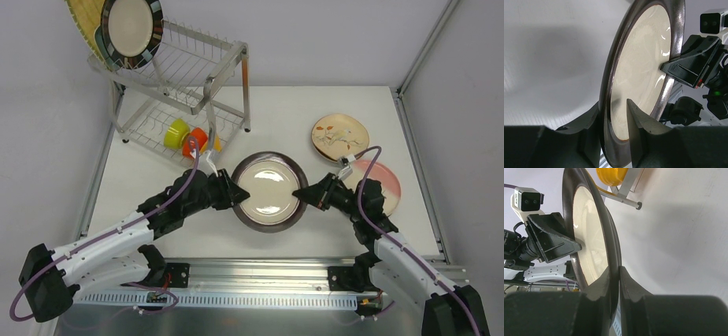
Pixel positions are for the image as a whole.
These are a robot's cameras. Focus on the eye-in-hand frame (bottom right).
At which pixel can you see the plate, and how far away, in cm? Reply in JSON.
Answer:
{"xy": [589, 234], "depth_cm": 22.3}

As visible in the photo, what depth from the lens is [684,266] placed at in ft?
0.80

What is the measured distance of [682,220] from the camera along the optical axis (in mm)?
263

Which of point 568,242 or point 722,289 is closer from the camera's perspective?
point 722,289

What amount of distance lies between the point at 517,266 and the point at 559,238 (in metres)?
0.20

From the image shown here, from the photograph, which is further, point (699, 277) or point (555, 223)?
point (555, 223)

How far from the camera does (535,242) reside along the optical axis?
0.27 meters

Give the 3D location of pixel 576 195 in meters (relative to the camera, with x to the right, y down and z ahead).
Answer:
(-0.061, -0.089, 0.208)

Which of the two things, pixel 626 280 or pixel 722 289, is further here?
pixel 722 289

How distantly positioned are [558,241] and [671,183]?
0.27 metres

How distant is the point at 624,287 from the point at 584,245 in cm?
17.6

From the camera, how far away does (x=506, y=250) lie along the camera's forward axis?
29.4cm

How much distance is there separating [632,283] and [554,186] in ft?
2.50

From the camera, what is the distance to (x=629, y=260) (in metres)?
0.42

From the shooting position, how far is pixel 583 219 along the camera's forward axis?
0.23 m

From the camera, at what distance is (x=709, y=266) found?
20.5cm

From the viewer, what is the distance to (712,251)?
205 millimetres

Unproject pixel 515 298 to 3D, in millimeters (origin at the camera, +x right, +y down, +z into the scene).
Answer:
(-25, 11, 33)
